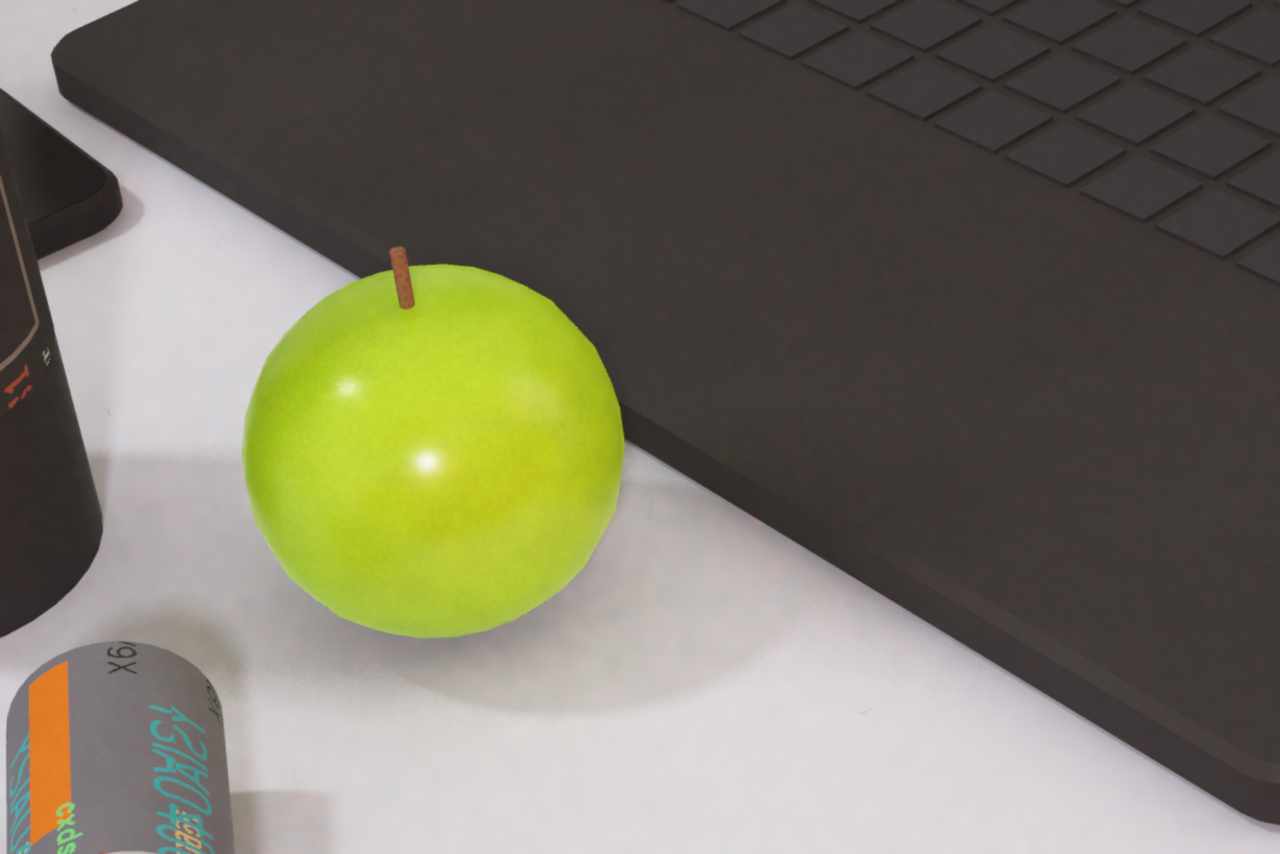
- how far apart the spot at (x=99, y=717) and the spot at (x=1172, y=683)
Answer in cm. A rough figure will do. Write numbers in words.
- sixteen centimetres
- Give the depth of the spot at (x=1172, y=683) relative to the camera. Answer in cm. A rough figure will do. Write numbers in words.
- forty-nine centimetres
- Measured from the camera, is the spot at (x=99, y=717) farther than the spot at (x=725, y=185)?
- no
- How far do you reckon the spot at (x=132, y=321) is from the spot at (x=54, y=510) in cm? A rough figure will do. Write numbers in words.
- eight centimetres
